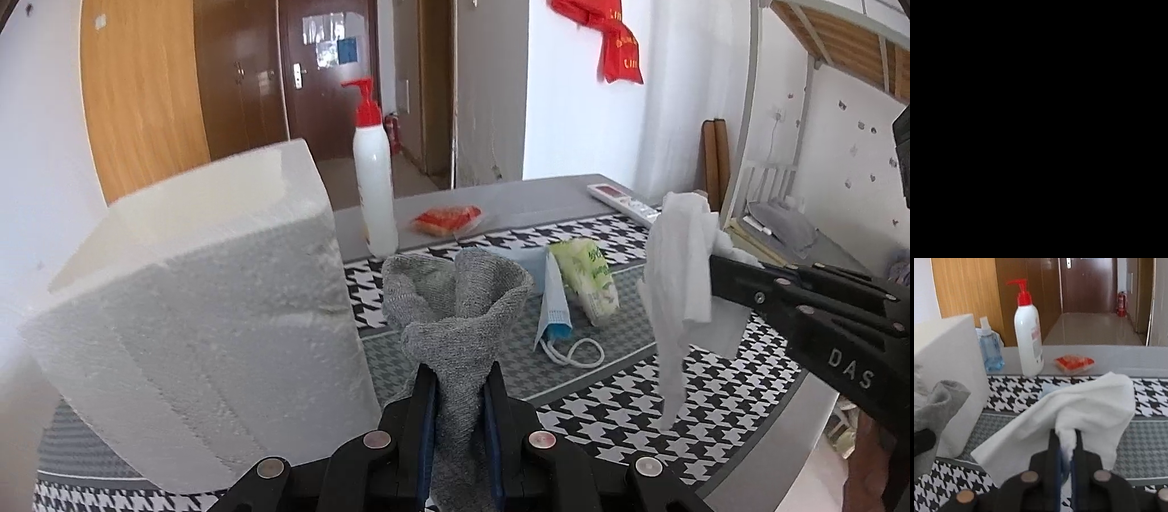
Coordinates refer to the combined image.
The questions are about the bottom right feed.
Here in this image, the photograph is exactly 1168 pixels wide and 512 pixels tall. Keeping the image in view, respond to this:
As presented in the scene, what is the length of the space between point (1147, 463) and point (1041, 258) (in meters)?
2.68

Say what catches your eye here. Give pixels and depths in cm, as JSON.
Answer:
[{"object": "white crumpled tissue sheet", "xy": [1081, 412], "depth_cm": 12.8}]

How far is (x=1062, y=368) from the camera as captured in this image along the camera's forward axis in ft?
1.46

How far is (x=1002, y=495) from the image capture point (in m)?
0.07

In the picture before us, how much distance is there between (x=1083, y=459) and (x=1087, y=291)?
3872 mm

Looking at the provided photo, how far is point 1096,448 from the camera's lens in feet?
0.40

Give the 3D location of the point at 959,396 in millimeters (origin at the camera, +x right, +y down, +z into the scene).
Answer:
(-74, 11, 180)

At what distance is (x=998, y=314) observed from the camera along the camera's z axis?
1.46 m

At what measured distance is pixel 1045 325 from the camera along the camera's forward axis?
8.910 ft

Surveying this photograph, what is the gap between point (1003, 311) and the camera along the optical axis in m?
1.47

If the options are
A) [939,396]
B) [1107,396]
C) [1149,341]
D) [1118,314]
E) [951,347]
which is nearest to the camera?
[1107,396]

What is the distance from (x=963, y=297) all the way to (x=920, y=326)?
129.7 cm

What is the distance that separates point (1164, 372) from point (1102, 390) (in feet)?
1.15

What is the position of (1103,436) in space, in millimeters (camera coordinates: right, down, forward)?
(38, 32, 123)

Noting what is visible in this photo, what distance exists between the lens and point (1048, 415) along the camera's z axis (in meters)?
0.13

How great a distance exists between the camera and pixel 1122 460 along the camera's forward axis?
23.9cm

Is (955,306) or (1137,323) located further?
(1137,323)

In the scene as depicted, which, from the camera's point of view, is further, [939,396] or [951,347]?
[951,347]
